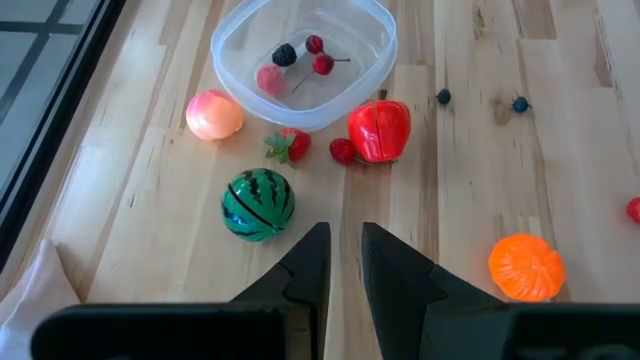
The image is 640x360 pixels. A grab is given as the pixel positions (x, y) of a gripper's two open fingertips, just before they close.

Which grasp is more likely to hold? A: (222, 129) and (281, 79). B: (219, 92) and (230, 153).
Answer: B

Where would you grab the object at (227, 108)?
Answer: [[186, 148], [246, 96]]

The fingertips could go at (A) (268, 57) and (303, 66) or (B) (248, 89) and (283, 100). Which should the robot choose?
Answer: A

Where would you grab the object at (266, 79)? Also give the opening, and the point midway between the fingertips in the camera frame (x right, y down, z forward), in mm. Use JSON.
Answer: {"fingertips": [[247, 85], [305, 56]], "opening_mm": 73, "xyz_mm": [-51, -126, 362]}

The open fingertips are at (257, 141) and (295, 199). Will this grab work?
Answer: No

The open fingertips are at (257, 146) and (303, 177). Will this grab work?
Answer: No

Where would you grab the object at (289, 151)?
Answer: [[265, 135], [314, 162]]

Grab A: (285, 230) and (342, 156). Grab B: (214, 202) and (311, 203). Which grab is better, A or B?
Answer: B

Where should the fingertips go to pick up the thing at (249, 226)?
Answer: [[222, 240], [298, 177]]

